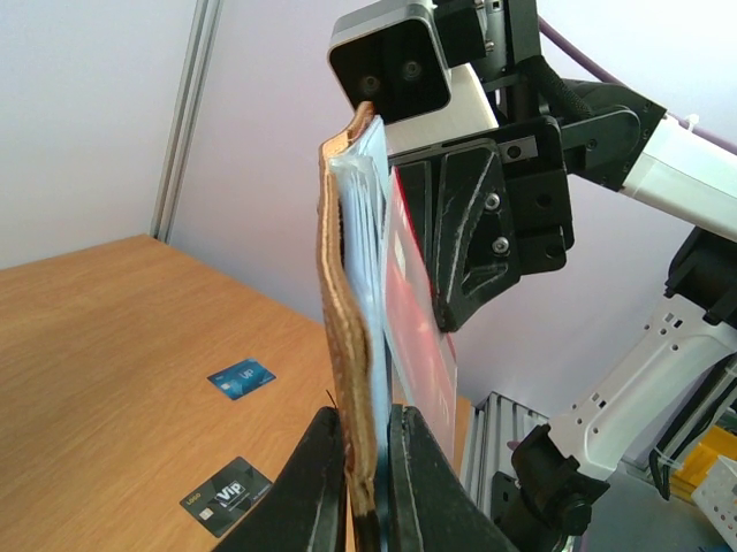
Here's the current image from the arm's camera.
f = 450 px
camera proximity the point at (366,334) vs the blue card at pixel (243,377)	The point at (366,334).
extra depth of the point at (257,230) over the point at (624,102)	591 millimetres.
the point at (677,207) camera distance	320 millimetres.
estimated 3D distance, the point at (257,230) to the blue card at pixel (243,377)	332 millimetres.
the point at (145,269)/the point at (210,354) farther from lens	The point at (145,269).
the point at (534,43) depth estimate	255 millimetres.
